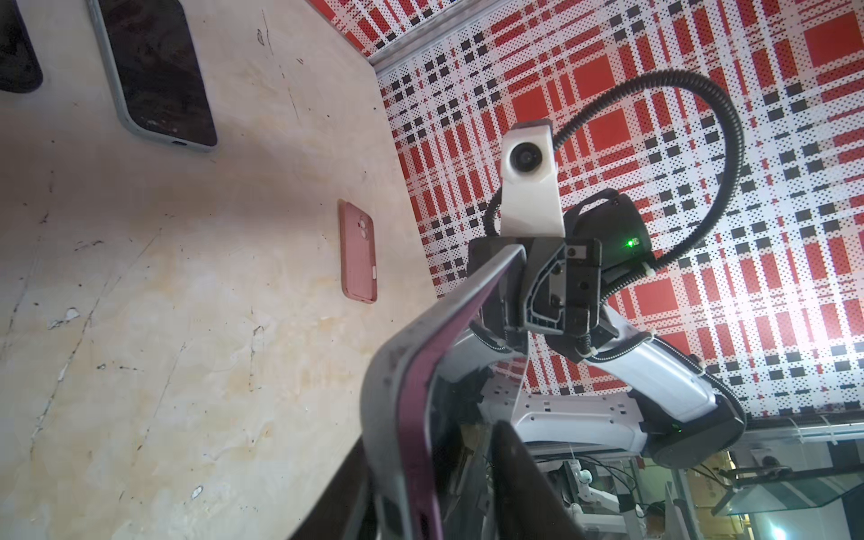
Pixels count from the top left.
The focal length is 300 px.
left/right shift for the pink case seen at x=358, y=254: left by 4.8 inches
distance from camera to the pink case seen at x=358, y=254: 19.3 inches
